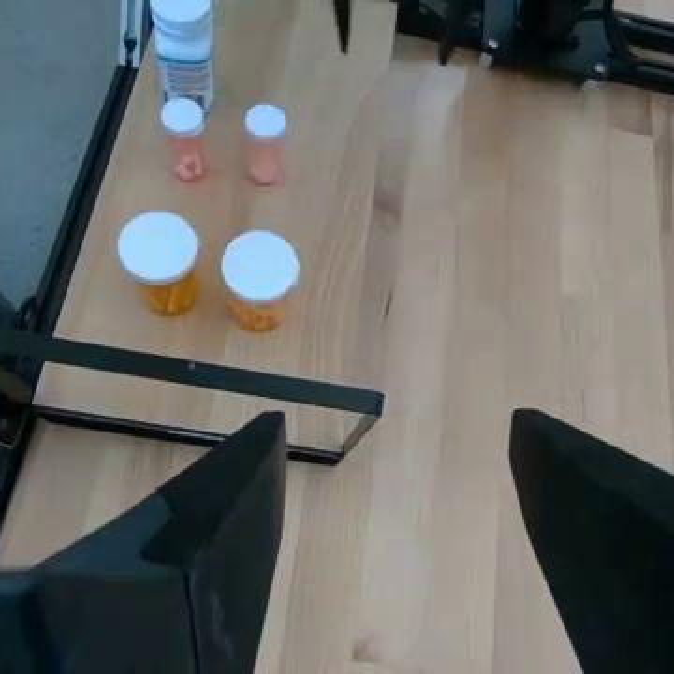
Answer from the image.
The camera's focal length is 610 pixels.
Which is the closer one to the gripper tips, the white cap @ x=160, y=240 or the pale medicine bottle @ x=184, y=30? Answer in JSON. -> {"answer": "white cap"}
